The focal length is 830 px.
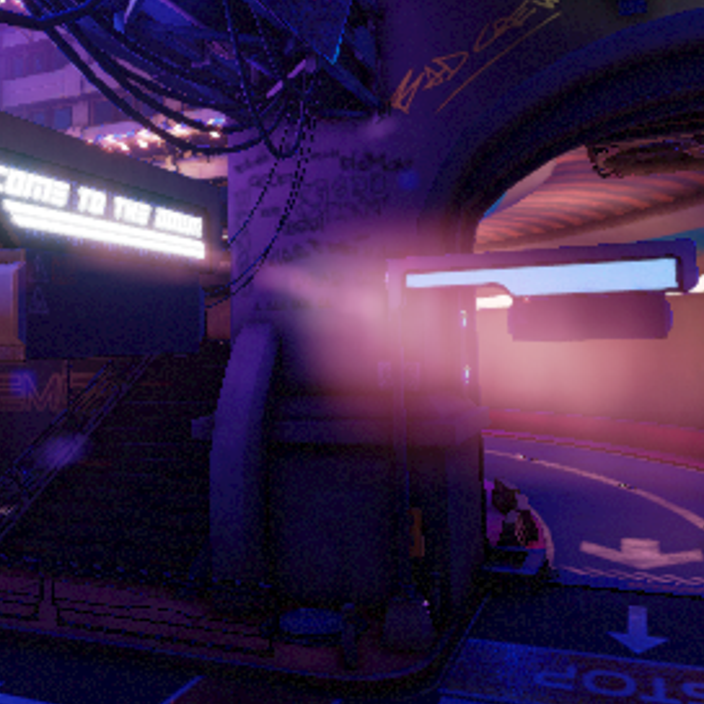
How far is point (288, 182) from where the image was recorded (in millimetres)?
19193

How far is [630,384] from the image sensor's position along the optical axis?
46.1m

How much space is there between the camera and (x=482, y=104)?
58.4 ft

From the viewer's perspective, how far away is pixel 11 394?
32200mm

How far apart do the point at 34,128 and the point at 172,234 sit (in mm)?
2044

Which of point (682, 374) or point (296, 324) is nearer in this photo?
point (296, 324)

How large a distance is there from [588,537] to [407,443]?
34.8 ft

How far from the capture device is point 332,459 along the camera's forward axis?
1858 centimetres

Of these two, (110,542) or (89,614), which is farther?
(110,542)

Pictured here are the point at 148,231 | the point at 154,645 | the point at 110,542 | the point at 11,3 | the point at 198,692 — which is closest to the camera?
the point at 148,231

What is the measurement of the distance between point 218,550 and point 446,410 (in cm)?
576

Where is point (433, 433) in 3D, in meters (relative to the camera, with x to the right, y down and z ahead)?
(1.55, 1.58, 17.60)

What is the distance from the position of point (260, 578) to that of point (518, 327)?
7.60 meters

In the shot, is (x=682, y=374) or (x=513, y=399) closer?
(x=682, y=374)

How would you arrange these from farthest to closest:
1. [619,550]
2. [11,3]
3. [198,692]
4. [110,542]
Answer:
[11,3] → [619,550] → [110,542] → [198,692]

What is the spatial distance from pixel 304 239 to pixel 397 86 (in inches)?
159

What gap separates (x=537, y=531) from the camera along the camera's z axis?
25.0 metres

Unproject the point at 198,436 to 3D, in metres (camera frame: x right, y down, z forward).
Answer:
(-3.67, 1.90, 19.27)

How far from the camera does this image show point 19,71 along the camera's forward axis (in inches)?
1497

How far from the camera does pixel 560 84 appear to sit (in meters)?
18.8

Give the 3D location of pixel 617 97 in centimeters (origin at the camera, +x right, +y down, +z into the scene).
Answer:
(596, -593, 1945)

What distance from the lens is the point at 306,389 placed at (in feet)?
62.9

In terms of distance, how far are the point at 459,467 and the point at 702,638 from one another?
5444mm
